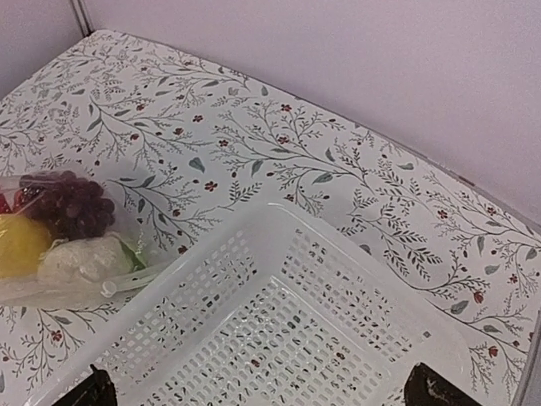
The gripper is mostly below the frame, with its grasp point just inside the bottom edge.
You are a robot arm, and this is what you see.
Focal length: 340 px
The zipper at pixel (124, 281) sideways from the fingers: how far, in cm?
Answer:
Best guess: 13.9 centimeters left.
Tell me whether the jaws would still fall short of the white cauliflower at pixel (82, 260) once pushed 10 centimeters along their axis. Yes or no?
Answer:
yes
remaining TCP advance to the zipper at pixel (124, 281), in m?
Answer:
Something like 0.215 meters.
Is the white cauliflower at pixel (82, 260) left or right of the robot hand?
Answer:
I'm going with left.
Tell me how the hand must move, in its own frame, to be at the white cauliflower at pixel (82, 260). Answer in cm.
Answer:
Shift 17.5 centimeters left, 8.6 centimeters down and 20.1 centimeters forward.
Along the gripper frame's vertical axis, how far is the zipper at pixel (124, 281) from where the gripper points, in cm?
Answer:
The up/down offset of the zipper at pixel (124, 281) from the tool axis, in the tool frame, is 12.0 centimeters down.
